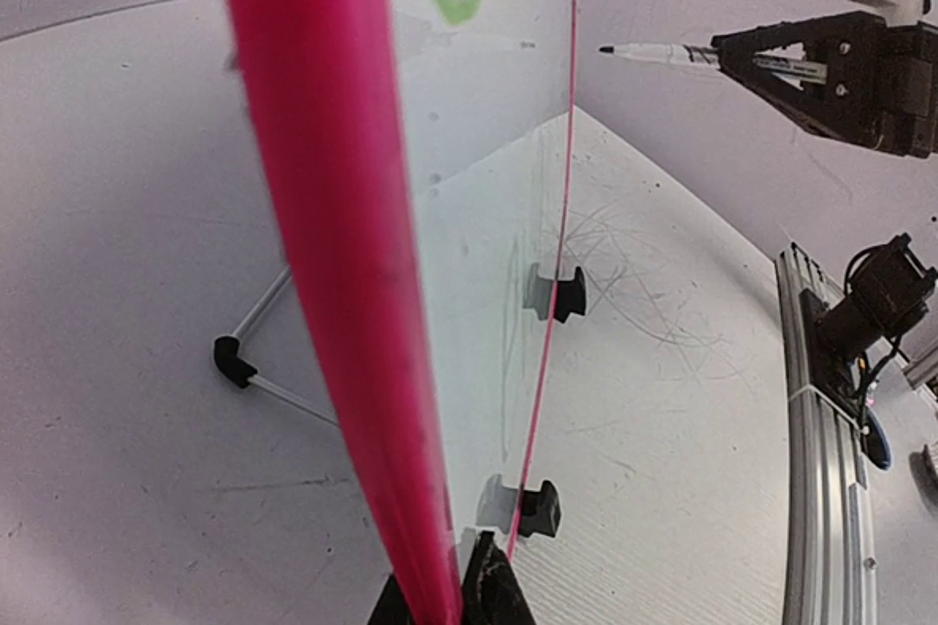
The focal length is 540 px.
Question: Would a small rightward step of the gripper, as seen by the wrist camera, shrink its side-to-side gap to the black stand leg seen at (238, 359)?
Answer: no

Question: Swiping the marker seen at (659, 53) toward the gripper: right or left, from the camera's view?
Answer: left

Question: A curtain drawn sideways across the camera's view hides the marker seen at (659, 53) sooner than the black stand leg seen at (238, 359). Was it drawn from the right or left?
Answer: right

